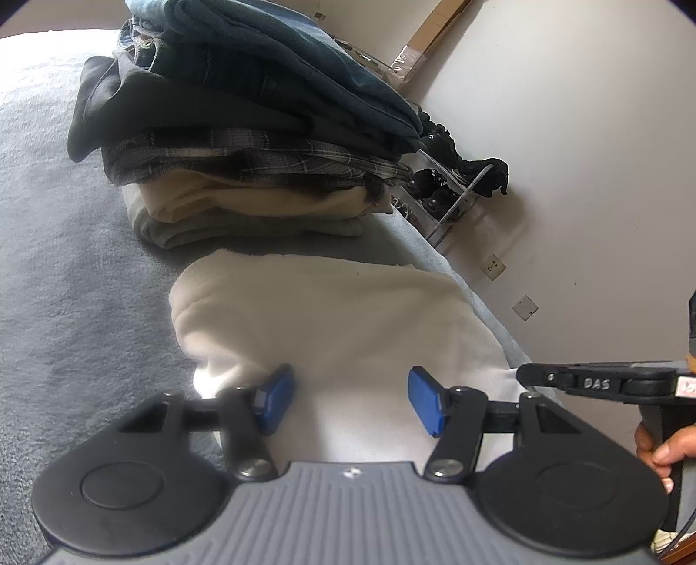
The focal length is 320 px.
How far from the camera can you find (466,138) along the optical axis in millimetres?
1261

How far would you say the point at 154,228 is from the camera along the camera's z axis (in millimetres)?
156

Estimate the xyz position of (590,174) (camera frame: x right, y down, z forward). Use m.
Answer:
(1.008, -0.482, 0.992)

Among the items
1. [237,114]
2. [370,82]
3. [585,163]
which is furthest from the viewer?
[585,163]

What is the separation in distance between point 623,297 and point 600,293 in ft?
0.40

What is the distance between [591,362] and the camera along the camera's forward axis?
1.13m

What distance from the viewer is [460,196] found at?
1108mm

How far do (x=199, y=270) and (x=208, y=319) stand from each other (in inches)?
1.21

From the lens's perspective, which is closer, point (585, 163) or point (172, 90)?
point (172, 90)

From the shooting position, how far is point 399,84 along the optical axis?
1.28 meters

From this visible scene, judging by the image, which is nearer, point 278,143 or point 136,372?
point 136,372

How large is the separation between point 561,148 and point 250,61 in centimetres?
139.9

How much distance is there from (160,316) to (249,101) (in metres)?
0.12

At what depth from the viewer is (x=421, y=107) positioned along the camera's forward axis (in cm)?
132.7

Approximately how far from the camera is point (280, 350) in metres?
0.14

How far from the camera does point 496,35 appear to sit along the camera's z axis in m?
1.02

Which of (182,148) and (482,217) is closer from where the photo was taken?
(182,148)

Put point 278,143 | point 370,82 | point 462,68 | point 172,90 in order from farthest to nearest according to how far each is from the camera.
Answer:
1. point 462,68
2. point 370,82
3. point 278,143
4. point 172,90

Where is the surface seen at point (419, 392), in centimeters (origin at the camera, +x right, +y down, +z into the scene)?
(2.7, 3.9, 11.7)

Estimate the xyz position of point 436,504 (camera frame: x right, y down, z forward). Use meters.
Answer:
(0.017, 0.041, 0.050)

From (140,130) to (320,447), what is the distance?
0.532ft

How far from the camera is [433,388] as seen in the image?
105mm

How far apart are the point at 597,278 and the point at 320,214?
1.37 meters
